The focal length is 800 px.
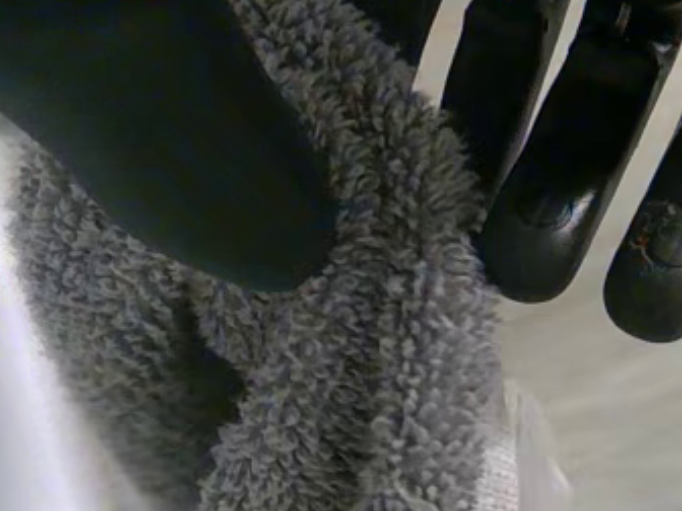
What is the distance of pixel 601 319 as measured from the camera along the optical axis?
581mm

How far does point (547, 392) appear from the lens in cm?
57.0

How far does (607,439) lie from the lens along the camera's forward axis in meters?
0.55

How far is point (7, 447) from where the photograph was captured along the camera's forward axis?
1.773 ft

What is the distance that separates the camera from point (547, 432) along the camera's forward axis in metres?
0.56

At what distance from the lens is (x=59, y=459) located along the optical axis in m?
0.60

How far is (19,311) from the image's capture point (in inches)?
25.56
